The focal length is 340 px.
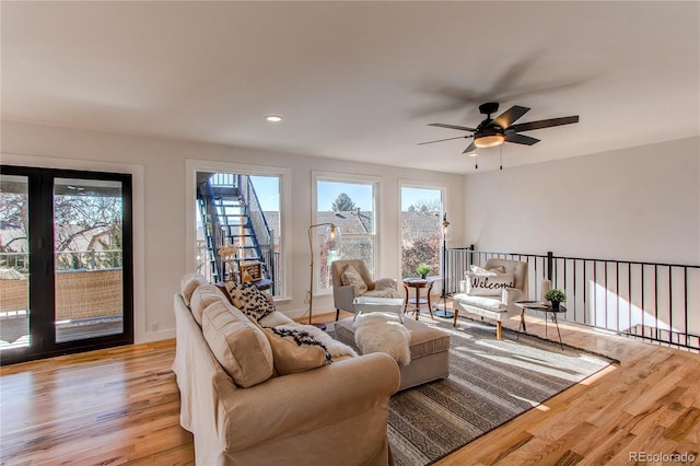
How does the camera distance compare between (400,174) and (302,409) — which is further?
(400,174)

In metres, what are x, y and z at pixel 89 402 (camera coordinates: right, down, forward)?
(-2.04, 1.32, 2.62)

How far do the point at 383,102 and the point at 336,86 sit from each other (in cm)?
51

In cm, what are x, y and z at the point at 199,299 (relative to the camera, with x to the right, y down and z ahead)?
(-100, 44, 222)

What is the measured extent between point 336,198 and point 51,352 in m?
3.95

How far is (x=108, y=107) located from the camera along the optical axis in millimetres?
2996

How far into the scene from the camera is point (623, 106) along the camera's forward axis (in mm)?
3078

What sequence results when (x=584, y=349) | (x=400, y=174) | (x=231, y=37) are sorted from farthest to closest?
(x=400, y=174), (x=584, y=349), (x=231, y=37)

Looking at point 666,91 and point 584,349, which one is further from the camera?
point 584,349

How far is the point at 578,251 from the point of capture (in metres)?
5.28

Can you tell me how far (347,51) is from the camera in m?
2.10

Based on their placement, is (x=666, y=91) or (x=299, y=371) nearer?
(x=299, y=371)

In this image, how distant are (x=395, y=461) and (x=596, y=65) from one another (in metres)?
2.86

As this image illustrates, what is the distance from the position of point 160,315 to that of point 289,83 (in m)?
3.18

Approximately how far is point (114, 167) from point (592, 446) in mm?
4960

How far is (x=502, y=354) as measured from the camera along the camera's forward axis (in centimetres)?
353

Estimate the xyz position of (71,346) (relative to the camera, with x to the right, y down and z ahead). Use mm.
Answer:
(-2998, 1219, 3615)

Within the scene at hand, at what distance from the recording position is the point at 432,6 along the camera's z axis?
1663 mm

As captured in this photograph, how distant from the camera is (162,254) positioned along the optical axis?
4066 millimetres

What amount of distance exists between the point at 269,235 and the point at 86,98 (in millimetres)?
2702

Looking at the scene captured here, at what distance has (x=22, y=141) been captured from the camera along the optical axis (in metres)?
3.39

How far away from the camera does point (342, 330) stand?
3.19 metres

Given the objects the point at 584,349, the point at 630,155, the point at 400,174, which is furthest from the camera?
the point at 400,174
